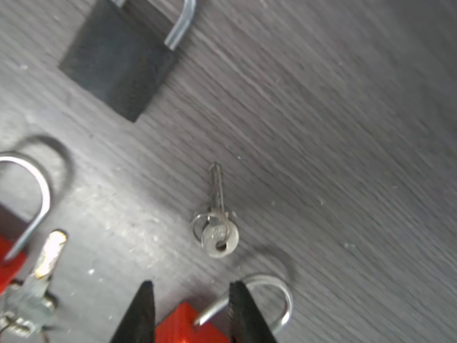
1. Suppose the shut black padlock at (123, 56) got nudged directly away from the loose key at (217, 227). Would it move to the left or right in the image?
left
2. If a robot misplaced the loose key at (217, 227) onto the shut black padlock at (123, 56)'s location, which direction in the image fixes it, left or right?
right
